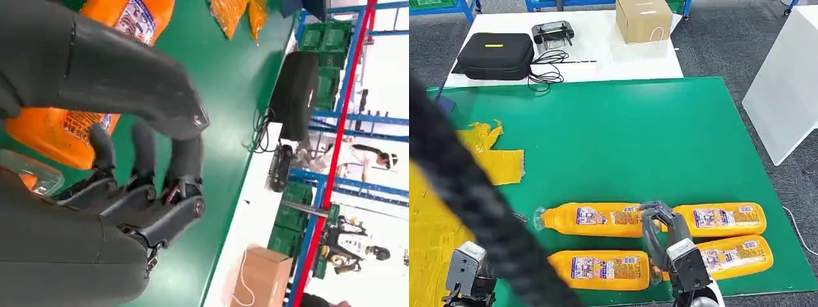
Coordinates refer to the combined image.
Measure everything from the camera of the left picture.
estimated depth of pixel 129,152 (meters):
0.376
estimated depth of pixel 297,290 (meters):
2.020
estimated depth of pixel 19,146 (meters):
0.249
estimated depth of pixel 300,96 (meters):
0.861
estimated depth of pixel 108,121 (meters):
0.263
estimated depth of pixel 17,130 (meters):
0.207
